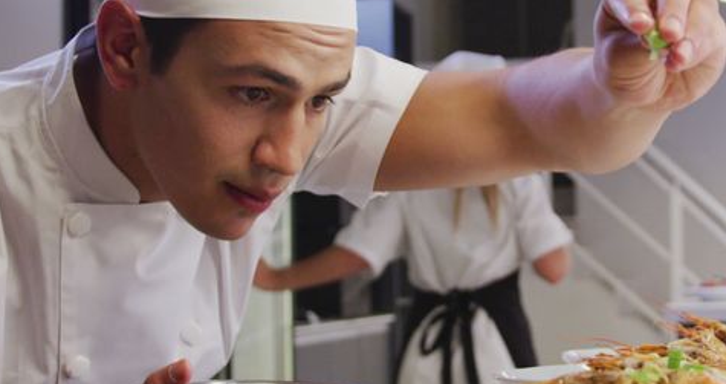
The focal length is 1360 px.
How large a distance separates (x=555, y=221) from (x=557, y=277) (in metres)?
0.18

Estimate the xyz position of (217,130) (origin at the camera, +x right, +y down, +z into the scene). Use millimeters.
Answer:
(-133, -57, 1291)

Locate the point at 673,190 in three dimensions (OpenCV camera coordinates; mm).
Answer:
(1970, -10, 8521)

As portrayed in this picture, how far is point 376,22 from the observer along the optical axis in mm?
5559

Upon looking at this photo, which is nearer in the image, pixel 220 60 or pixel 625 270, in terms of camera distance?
pixel 220 60

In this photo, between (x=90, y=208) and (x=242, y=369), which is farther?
(x=242, y=369)

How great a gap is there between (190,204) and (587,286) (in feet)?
25.3

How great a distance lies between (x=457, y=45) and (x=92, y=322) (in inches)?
389

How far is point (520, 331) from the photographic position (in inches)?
167

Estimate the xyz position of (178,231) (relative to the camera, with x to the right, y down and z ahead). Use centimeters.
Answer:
(-20, 4, 153)

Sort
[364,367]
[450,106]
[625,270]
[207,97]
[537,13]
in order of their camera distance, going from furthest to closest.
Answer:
[537,13], [625,270], [364,367], [450,106], [207,97]

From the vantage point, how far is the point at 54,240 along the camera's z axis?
1.42 m

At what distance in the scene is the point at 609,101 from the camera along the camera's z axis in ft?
5.07

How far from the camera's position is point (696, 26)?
1.30m

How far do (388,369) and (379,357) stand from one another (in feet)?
0.58

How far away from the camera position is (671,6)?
123cm

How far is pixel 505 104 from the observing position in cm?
174

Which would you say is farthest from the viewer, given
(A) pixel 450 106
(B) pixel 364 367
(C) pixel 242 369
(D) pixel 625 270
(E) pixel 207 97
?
(D) pixel 625 270

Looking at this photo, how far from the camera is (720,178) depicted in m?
9.48

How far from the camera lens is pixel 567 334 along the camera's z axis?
352 inches

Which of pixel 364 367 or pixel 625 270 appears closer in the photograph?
pixel 364 367

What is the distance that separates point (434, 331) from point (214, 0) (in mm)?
3006

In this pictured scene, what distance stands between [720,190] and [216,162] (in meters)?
8.62
